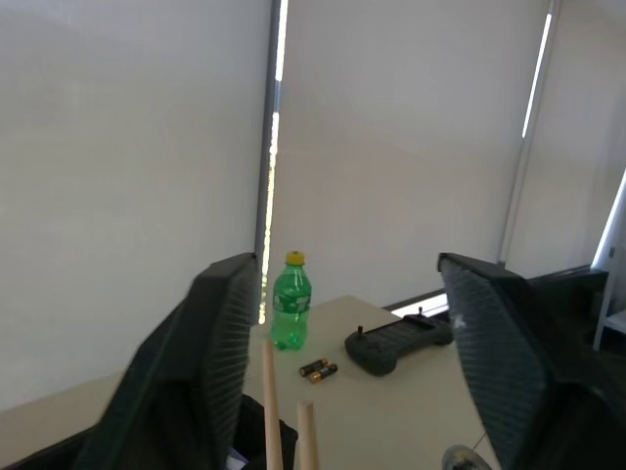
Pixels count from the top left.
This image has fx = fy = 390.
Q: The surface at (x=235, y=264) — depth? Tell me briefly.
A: The surface at (x=235, y=264) has a depth from the camera of 9 centimetres.
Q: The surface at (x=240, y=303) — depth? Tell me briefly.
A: The surface at (x=240, y=303) has a depth from the camera of 9 centimetres.
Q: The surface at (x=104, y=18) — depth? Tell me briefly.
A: The surface at (x=104, y=18) has a depth from the camera of 65 centimetres.
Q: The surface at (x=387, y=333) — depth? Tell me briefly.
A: The surface at (x=387, y=333) has a depth from the camera of 70 centimetres.
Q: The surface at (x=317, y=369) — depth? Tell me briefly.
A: The surface at (x=317, y=369) has a depth from the camera of 59 centimetres.
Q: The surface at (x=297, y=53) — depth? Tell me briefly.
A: The surface at (x=297, y=53) has a depth from the camera of 92 centimetres.
